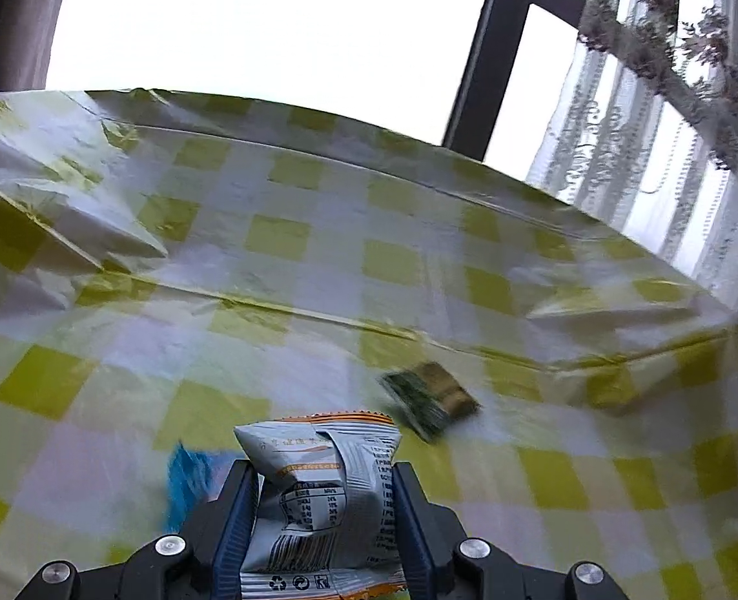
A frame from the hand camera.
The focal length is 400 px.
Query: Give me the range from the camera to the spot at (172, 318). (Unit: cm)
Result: 26.4
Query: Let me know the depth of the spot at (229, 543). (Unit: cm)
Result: 7.1
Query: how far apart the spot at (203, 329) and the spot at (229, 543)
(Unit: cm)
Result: 21.4
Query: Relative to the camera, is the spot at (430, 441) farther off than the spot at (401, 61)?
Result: no
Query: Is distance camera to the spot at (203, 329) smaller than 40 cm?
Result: yes
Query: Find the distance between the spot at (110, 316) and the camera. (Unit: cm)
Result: 24.4
